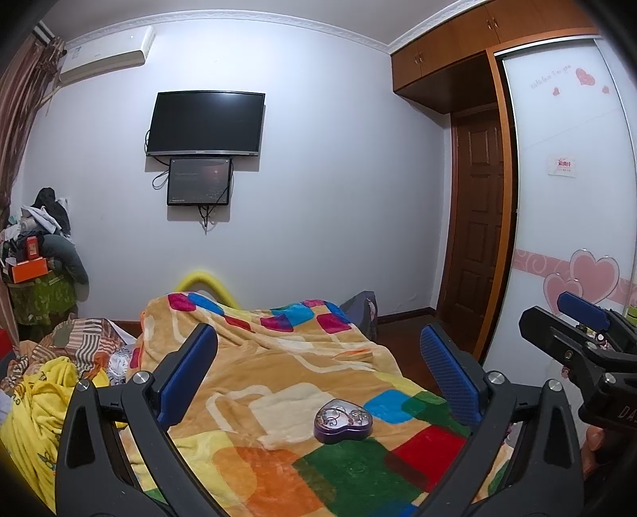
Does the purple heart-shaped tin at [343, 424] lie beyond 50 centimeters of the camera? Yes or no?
No.

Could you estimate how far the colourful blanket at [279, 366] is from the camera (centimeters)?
Its depth is about 51.9 centimeters.

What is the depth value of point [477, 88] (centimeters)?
That's 124.6 centimeters.

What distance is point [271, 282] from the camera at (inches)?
Estimated at 64.8 inches.

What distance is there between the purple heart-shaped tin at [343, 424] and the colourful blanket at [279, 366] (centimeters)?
I get 21.5 centimeters.

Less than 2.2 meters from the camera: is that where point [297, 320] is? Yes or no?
Yes.

